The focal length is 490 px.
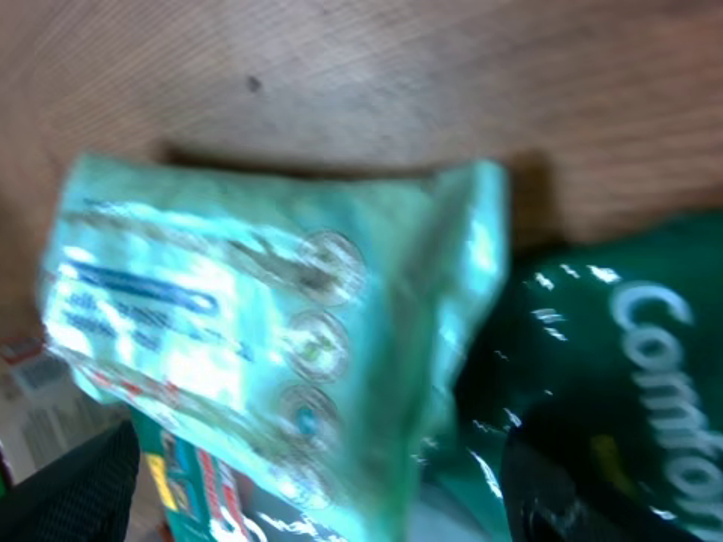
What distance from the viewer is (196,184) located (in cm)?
11.1

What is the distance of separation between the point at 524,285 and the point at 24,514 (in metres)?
0.086

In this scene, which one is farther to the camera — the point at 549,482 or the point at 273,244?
the point at 273,244

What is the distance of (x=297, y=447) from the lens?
98mm

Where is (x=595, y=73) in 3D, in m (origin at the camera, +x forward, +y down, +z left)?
(0.084, -0.033, -0.039)

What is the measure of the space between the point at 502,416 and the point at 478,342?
0.053 feet

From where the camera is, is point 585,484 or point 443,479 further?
point 443,479

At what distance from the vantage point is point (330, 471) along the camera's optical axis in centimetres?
9.7

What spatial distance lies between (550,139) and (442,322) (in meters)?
0.039

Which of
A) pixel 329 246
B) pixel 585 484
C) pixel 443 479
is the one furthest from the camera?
pixel 443 479

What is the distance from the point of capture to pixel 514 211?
0.099 m

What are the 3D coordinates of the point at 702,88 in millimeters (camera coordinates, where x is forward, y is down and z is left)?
(78, -28, -51)

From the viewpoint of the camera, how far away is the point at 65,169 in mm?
192

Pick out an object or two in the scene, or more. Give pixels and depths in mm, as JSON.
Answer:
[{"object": "dark green glove package", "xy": [655, 363], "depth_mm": 86}, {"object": "pale teal packet", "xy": [249, 316], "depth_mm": 100}]

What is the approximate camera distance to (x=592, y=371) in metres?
0.092

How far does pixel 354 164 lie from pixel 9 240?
23.5cm

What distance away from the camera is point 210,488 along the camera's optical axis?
16.3 cm

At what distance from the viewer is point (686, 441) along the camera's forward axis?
0.086m
